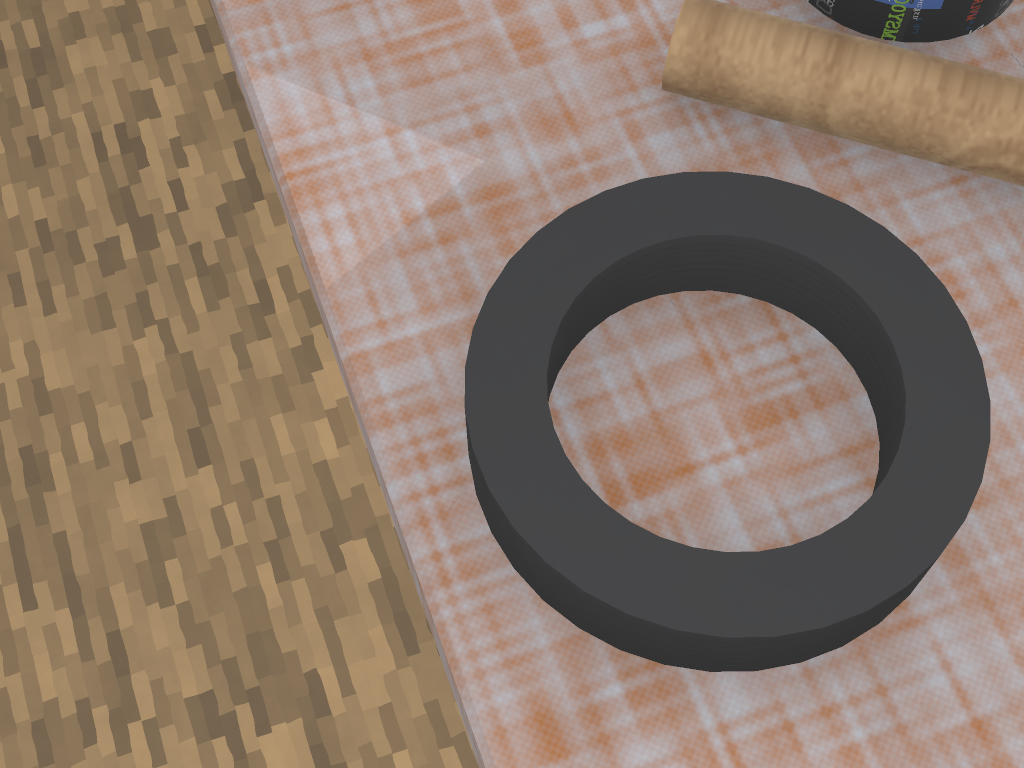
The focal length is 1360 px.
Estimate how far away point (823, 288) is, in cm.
30.9
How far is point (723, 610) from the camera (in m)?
0.266
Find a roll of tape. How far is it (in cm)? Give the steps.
Location: (791, 273)
Edges: (466, 421), (989, 421)
Apparent size = 989 − 466 = 523 px
Actual size ≈ 10.9 cm
Distance from the camera = focal length × actual size / apparent size = 1360 × 10.9 / 523 = 28.3 cm
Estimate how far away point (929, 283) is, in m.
0.301
